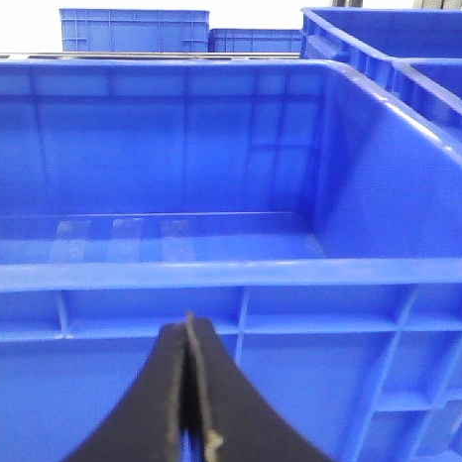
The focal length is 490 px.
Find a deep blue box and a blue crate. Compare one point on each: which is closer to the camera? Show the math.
Deep blue box: pixel (227, 40), depth ≈ 172.8 cm
Blue crate: pixel (88, 30), depth ≈ 141.7 cm
Compare the depths: 141.7 < 172.8
Answer: blue crate
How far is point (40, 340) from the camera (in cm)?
18.8
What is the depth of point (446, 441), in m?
0.255
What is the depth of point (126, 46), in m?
1.439
